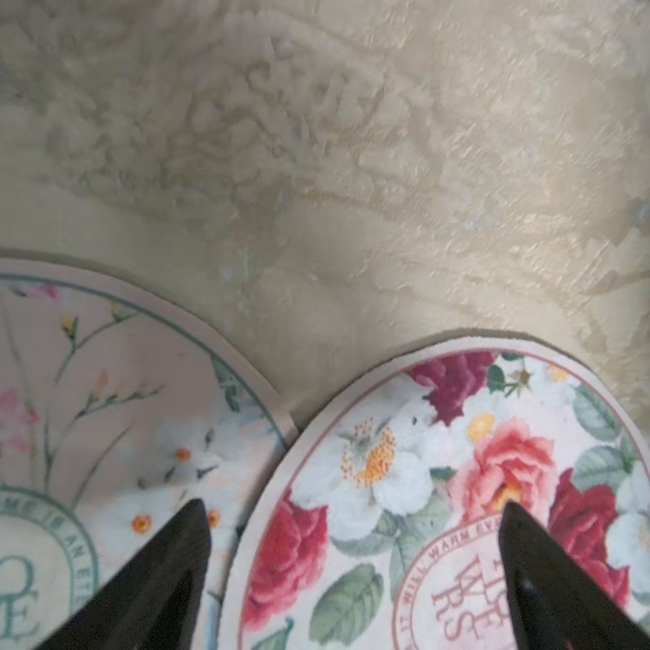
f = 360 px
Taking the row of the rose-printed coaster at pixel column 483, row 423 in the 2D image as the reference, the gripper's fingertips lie below it.
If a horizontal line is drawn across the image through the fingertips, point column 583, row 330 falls above it.
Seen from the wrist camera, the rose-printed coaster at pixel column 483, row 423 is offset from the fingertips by 1.6 inches right.
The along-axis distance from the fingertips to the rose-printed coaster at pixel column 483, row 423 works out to 1.5 inches.
